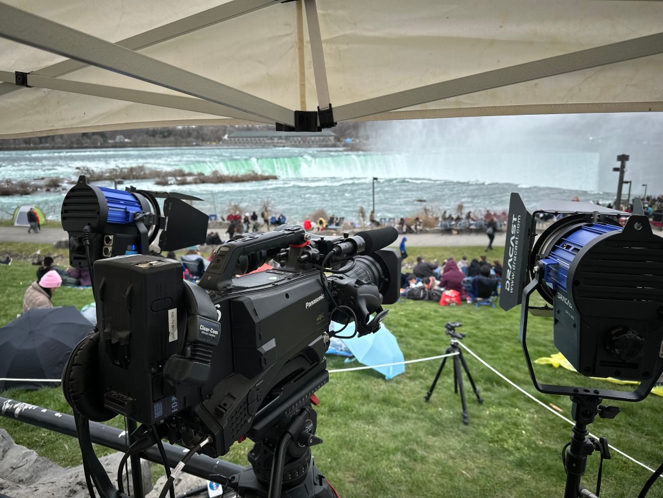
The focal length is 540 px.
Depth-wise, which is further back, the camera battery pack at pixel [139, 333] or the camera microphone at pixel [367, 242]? The camera microphone lies farther out.
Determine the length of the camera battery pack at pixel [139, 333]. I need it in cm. Somewhere around 17.8 cm.
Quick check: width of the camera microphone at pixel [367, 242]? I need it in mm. About 35 mm, judging by the image.
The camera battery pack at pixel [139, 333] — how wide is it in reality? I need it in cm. The camera battery pack at pixel [139, 333]: about 9.1 cm.
